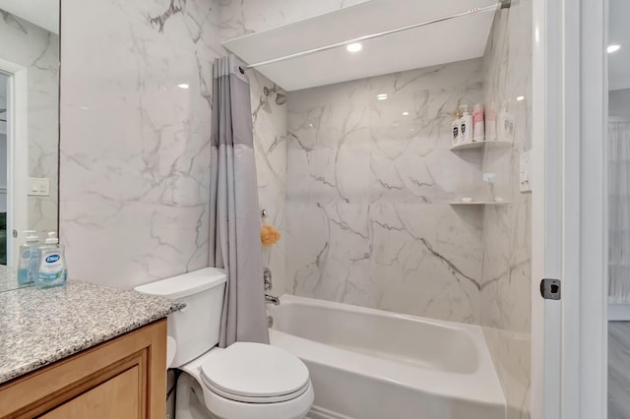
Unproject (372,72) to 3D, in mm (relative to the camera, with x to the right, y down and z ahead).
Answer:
(416, -992, 2004)

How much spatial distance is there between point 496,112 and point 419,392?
1.34m

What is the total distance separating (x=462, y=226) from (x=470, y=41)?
1.13 meters

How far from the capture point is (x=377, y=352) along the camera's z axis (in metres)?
1.99

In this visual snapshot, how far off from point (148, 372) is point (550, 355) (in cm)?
104

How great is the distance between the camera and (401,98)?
2023 mm

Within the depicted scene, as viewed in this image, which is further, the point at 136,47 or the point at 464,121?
the point at 464,121

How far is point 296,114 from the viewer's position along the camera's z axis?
2377mm

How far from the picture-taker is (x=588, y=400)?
0.72 meters

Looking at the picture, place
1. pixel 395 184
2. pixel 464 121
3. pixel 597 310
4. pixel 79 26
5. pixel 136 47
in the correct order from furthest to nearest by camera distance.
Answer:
pixel 395 184 > pixel 464 121 > pixel 136 47 > pixel 79 26 > pixel 597 310

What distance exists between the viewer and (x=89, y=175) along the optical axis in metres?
1.12

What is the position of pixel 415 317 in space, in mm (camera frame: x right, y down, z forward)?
(718, 768, 1976)

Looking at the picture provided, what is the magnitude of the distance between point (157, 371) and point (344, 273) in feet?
5.36

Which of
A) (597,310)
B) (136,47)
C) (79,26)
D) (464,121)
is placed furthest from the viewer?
(464,121)

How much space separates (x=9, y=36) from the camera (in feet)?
2.99

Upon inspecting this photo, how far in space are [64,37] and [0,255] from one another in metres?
0.81

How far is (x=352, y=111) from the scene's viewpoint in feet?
7.16

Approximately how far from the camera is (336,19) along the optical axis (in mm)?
1376

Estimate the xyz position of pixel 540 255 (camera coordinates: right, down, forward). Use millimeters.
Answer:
(619, 126, 761)

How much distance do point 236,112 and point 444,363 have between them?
2.02 meters

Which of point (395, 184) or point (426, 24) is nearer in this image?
point (426, 24)

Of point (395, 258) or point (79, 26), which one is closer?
point (79, 26)

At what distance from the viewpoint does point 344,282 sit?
2.20 meters
